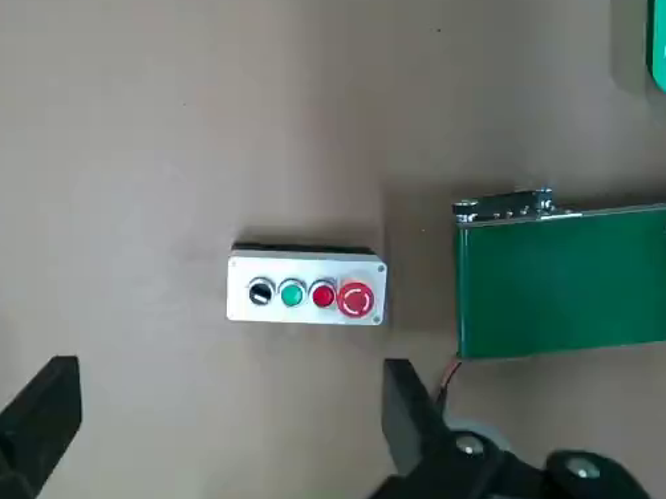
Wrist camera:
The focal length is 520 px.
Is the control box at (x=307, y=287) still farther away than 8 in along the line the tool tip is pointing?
yes

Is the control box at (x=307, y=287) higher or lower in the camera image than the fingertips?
higher

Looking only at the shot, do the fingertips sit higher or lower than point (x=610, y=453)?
higher

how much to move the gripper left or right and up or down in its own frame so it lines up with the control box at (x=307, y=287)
1.9 in right and 3.6 in down

